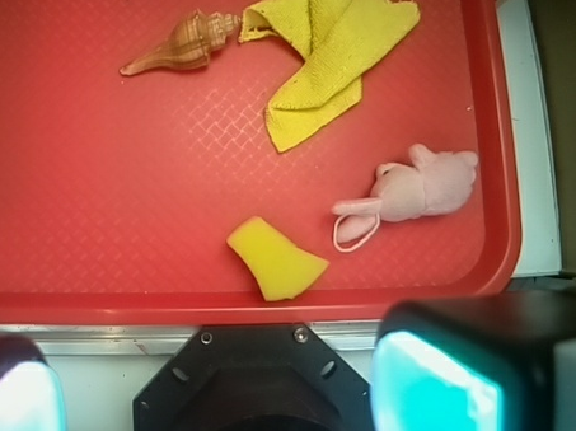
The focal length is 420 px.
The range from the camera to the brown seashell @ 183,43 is 25.5 cm.
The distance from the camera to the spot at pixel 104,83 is 26.0 cm.
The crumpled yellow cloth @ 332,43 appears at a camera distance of 27.8 cm.
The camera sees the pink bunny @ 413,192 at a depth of 28.1 cm.
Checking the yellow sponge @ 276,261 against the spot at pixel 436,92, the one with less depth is the yellow sponge @ 276,261.
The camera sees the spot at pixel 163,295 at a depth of 26.2 cm.
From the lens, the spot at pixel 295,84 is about 28.2 cm away.
